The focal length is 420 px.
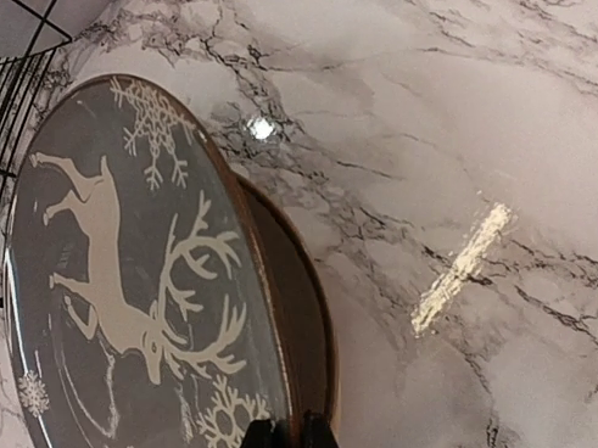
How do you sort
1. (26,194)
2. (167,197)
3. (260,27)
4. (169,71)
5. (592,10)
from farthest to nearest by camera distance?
(169,71)
(260,27)
(26,194)
(592,10)
(167,197)

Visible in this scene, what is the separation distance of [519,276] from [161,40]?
26.1 centimetres

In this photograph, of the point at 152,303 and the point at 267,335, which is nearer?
the point at 267,335

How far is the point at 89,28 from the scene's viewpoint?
0.317 meters

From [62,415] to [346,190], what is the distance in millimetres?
181

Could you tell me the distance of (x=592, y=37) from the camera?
0.147 meters

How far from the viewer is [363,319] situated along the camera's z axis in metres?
0.167

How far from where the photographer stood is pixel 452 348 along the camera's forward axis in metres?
0.149

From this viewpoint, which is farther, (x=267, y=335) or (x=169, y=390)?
(x=169, y=390)

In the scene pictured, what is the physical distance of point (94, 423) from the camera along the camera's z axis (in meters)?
0.161

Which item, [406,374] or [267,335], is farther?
[406,374]

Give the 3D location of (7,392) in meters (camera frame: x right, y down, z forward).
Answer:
(-0.230, 0.136, 0.259)

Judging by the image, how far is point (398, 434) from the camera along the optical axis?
15.0 centimetres

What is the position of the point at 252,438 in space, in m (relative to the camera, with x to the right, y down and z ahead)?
(-0.009, 0.045, 0.080)

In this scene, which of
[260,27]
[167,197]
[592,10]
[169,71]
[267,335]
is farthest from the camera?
[169,71]

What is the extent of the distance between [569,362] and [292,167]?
5.76 inches

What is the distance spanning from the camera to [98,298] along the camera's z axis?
159mm

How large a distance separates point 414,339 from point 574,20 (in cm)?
16.3

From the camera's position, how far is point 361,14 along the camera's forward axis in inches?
7.85

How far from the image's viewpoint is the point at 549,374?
5.17 inches

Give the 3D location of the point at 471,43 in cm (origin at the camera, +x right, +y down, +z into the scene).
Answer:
(8.1, -8.3, 17.1)

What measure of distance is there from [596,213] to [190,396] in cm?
16.2

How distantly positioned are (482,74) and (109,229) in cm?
17.1
